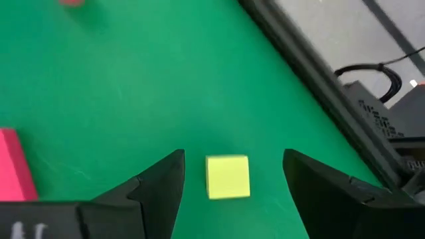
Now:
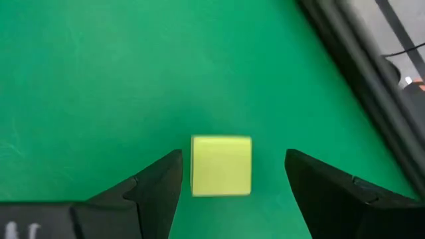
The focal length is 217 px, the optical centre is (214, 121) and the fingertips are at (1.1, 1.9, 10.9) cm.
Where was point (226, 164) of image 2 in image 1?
[230, 174]
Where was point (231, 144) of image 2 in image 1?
[233, 160]
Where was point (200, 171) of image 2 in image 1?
[213, 180]
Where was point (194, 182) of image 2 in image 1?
[209, 188]
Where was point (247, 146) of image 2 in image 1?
[245, 161]
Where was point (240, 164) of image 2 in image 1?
[240, 174]
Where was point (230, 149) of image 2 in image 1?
[233, 163]
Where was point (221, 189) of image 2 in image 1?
[228, 193]
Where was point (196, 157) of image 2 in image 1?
[209, 170]
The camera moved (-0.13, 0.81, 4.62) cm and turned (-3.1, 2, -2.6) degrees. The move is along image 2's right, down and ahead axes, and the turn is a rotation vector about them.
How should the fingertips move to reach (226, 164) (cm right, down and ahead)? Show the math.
In image 1: (230, 174)
Lens distortion: small
Without the rotation = (230, 174) rotated by (3.1, -2, 2.6) degrees = (220, 162)
Shift in x = 220 - 226 = -6 px, too small to triangulate
Depth by eye ≈ 10.8 cm
Right of the camera = (x - centre x) * depth / focal length = (226 - 214) * 10.8 / 217 = 0.6 cm
Down from the camera = (y - centre y) * depth / focal length = (164 - 121) * 10.8 / 217 = 2.1 cm
From the fingertips = (right, down, depth) - fingertips = (0.6, 2.1, 10.8) - (1.1, 1.9, 10.9) = (-0.5, 0.2, -0.1) cm
Between the fingers? yes
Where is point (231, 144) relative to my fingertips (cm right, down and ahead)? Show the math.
In image 1: (233, 160)
Lens distortion: small
Without the rotation = (233, 160) rotated by (3.1, -2, 2.6) degrees = (224, 149)
Shift in x = 224 - 231 = -7 px, too small to triangulate
Depth by eye ≈ 10.9 cm
Right of the camera = (x - centre x) * depth / focal length = (231 - 214) * 10.9 / 217 = 0.9 cm
Down from the camera = (y - centre y) * depth / focal length = (144 - 121) * 10.9 / 217 = 1.2 cm
From the fingertips = (right, down, depth) - fingertips = (0.9, 1.2, 10.9) - (1.1, 1.9, 10.9) = (-0.2, -0.7, 0.0) cm
Between the fingers? yes
